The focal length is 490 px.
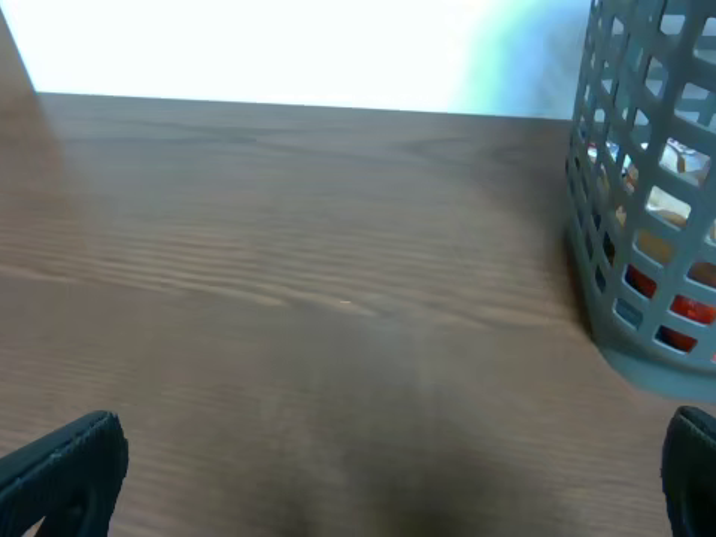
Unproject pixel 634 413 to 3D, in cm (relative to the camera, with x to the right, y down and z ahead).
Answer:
(15.5, 8.1, 27.0)

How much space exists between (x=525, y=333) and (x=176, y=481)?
224 mm

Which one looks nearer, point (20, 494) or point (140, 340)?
point (20, 494)

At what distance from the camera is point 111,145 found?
533 millimetres

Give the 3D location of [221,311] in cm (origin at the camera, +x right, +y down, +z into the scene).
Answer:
(-9.5, 2.9, 33.4)

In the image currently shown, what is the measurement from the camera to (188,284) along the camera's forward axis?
355 millimetres

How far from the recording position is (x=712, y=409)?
27.1 centimetres

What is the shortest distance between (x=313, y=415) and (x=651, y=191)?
199 millimetres

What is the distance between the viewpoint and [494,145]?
0.528 metres

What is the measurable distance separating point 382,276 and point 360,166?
171mm

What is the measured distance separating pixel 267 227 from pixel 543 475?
276mm

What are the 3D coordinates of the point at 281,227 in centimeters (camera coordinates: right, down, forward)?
(-6.5, -3.5, 41.0)

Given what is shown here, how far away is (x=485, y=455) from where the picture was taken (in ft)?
0.826

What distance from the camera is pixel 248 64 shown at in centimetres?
60.0

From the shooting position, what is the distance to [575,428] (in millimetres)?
263

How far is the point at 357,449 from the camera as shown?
0.254 meters

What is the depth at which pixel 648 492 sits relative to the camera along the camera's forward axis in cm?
23.6

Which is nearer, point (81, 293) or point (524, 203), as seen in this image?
point (81, 293)

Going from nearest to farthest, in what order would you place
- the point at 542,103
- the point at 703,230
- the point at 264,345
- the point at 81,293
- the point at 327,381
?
1. the point at 703,230
2. the point at 327,381
3. the point at 264,345
4. the point at 81,293
5. the point at 542,103

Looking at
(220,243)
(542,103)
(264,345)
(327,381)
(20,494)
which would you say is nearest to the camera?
(20,494)

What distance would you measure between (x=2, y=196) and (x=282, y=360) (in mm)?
352

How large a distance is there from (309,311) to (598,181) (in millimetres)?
197

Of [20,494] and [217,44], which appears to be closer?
[20,494]
